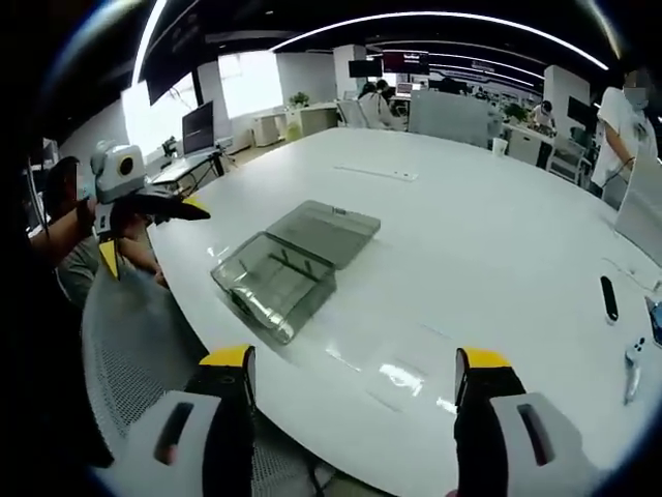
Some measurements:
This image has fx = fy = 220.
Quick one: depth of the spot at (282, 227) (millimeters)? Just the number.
374
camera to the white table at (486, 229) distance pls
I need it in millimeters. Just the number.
374
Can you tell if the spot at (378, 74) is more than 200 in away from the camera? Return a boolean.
False
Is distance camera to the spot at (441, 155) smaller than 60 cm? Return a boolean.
False
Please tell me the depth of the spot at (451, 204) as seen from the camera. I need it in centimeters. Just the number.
45
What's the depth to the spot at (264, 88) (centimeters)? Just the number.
369
